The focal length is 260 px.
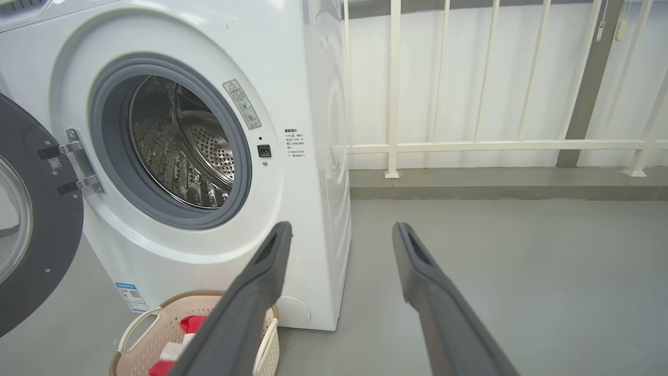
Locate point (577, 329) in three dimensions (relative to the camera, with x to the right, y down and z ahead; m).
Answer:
(0.604, 0.298, 0.599)

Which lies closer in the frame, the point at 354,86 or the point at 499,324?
the point at 499,324

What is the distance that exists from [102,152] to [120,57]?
20.5 cm

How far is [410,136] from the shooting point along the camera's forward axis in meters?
1.345

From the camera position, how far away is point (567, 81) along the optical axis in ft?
3.834

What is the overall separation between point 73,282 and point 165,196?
70.7 cm

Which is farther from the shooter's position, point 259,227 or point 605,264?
point 605,264

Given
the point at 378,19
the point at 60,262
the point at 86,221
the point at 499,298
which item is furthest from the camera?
the point at 378,19

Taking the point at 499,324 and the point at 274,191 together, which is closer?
the point at 274,191

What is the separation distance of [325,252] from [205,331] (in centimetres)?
46.1

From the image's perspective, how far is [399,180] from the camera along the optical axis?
4.437 feet

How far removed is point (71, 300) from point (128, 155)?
668 mm

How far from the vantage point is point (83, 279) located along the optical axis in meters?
0.943

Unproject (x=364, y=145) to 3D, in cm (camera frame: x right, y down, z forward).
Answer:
(16.9, -33.7, 135.9)

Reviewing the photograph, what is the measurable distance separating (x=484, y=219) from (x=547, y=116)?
0.698m

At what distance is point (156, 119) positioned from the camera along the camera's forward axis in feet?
2.472

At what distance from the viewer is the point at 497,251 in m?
0.891

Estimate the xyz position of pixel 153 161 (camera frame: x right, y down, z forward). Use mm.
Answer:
(-528, -141, 748)

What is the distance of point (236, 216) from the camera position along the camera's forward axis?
0.538 meters

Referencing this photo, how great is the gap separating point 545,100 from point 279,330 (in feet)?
5.117

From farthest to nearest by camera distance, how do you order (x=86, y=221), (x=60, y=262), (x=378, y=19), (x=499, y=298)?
(x=378, y=19) > (x=499, y=298) > (x=86, y=221) > (x=60, y=262)

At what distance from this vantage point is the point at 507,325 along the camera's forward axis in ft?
2.077

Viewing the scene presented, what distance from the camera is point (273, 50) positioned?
1.210 feet
